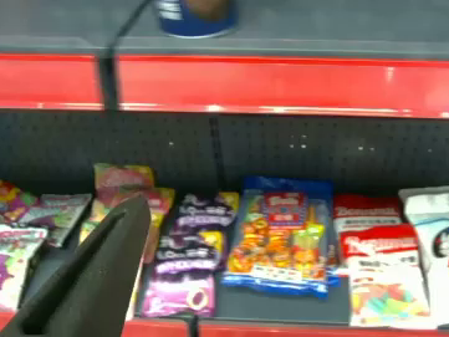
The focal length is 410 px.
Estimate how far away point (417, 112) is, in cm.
30.8
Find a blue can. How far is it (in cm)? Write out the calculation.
Pixel: (194, 18)
Edges: (159, 18), (236, 18)
Size in the image = 236 - 159 = 77 px
Actual size: about 6.0 cm
Distance from the camera = focal length * actual size / size in the image = 410 * 6.0 / 77 = 31.9 cm
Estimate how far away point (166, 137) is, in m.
0.715
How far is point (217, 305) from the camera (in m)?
0.621
